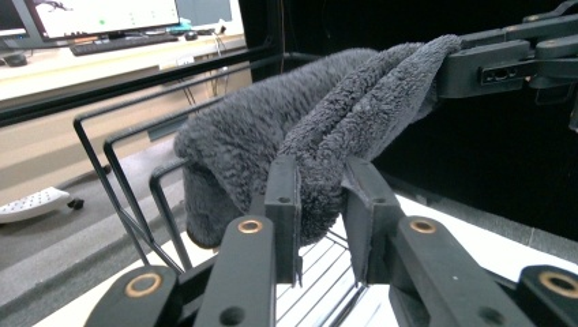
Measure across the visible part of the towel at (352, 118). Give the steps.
Actual size ≈ 3.6 cm
Endpoints: (326, 95), (386, 147)
Apparent size = √((386 - 326)² + (147 - 95)²) = 79 px
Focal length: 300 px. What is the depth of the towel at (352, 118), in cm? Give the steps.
Distance = focal length × actual size / apparent size = 300 × 3.6 / 79 = 13.7 cm
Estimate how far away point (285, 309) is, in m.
0.344
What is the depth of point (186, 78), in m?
1.056
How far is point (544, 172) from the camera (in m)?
0.734
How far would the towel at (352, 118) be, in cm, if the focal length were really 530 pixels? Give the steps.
Distance = focal length × actual size / apparent size = 530 × 3.6 / 79 = 24.2 cm
